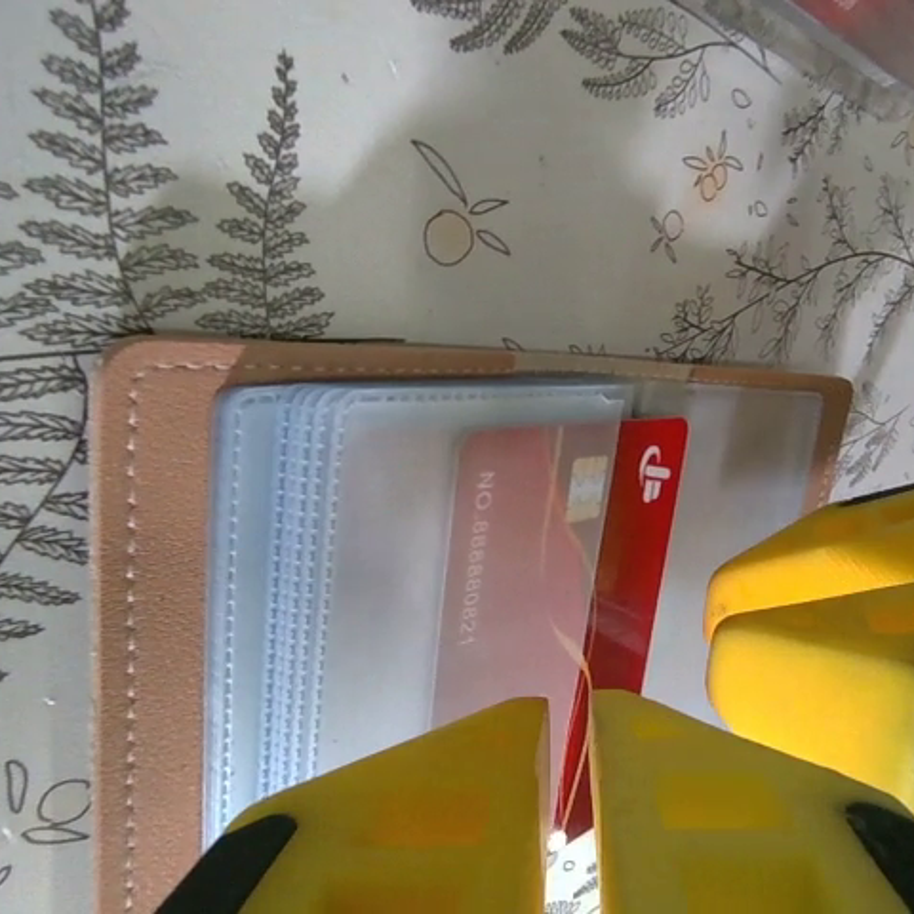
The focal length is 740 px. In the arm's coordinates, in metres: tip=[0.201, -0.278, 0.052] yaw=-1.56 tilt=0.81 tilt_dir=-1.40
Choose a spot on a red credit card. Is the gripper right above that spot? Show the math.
Red credit card: pixel (650, 457)
Spot straight below the gripper: (456, 658)
Offset right in the image: about 0.045 m
Offset up in the image: about 0.020 m
Image right, in the arm's axes = (cos(yaw), sin(yaw)) = (cos(-1.56), sin(-1.56)) = (0.011, -1.000)
Image up, in the arm's axes = (-sin(yaw), cos(yaw)) = (1.000, 0.011)
Move = offset right * image right + offset up * image up = 0.045 * (0.011, -1.000) + 0.020 * (1.000, 0.011) = (0.020, -0.045) m
Target = tip + move = (0.201, -0.278) + (0.020, -0.045) = (0.221, -0.323) m
Length of the move = sqrt(0.020^2 + (-0.045)^2) = 0.049 m
Lined up (within 0.02 m)? 0.049 >= 0.02, so no
